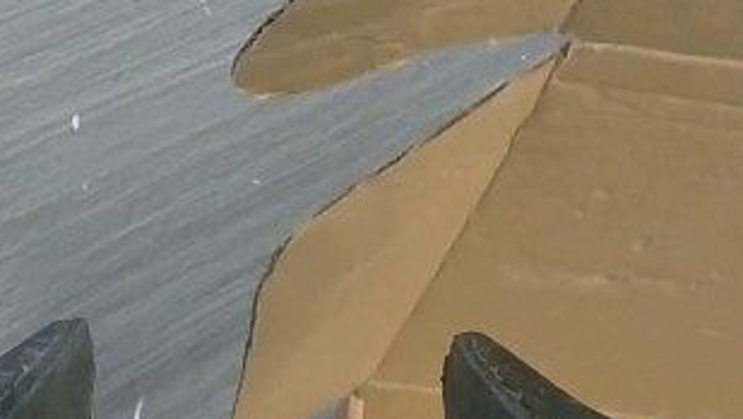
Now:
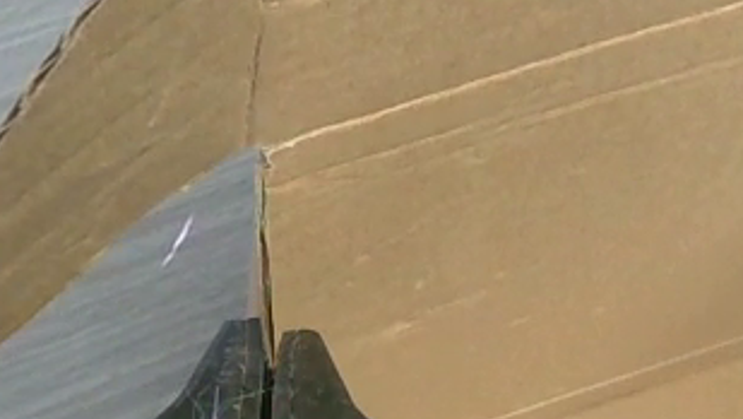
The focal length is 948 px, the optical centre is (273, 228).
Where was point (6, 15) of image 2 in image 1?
out of view
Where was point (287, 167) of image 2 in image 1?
moved
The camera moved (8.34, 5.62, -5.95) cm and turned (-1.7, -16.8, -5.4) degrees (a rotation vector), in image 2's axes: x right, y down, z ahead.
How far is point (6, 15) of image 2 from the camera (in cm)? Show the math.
Same point in image 1: out of view, so can't triangulate
Depth by eye ≈ 43.0 cm
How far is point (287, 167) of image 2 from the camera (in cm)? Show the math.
Same point in image 1: it moved, so can't triangulate
Depth by eye ≈ 14.5 cm
